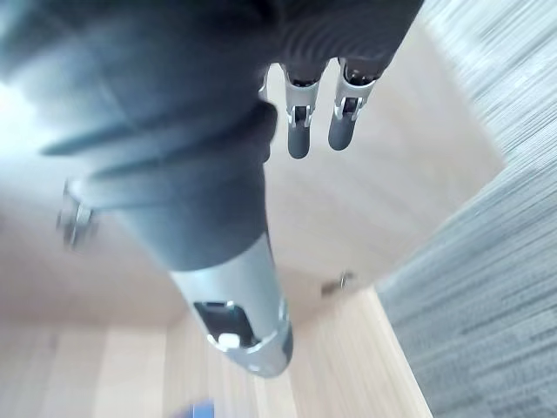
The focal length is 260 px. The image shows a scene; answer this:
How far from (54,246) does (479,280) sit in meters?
0.798

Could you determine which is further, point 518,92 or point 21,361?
point 518,92

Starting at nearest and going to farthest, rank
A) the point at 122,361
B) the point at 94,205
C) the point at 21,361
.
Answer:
the point at 94,205, the point at 21,361, the point at 122,361

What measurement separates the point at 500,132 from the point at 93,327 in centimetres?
100.1

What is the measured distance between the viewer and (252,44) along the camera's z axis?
4.4 centimetres

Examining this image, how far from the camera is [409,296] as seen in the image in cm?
67.7

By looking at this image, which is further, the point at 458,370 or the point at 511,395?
the point at 458,370

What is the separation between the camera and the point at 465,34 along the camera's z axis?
2.491ft

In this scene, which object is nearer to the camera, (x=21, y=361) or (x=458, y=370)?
(x=21, y=361)

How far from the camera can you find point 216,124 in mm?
42

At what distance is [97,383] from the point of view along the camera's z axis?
494mm

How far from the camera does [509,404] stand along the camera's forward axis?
477 mm

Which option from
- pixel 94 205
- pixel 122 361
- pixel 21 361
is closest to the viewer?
pixel 94 205

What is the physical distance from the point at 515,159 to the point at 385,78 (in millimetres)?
462

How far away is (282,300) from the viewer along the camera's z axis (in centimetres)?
6.8

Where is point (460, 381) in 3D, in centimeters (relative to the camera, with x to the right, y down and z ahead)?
(40.0, 34.1, 54.7)

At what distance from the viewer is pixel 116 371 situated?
20.78 inches

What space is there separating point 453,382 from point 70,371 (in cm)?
75.9

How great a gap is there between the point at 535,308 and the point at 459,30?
79.7 cm

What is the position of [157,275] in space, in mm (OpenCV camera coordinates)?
(-204, 101, 475)

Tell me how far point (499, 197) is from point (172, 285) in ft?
2.389

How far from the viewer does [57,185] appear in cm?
32.7

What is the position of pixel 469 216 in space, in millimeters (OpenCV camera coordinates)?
(475, -8, 625)
